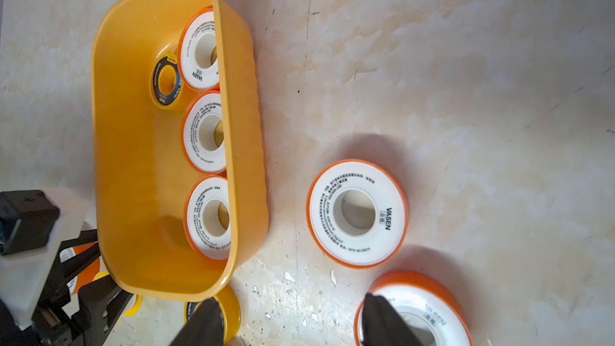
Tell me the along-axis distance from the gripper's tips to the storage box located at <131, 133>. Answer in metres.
The storage box located at <131, 133>: 0.221 m.
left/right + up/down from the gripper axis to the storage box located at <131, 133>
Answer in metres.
You'd move 0.176 m to the left and 0.036 m down.
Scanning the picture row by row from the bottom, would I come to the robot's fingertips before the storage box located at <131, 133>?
Yes.
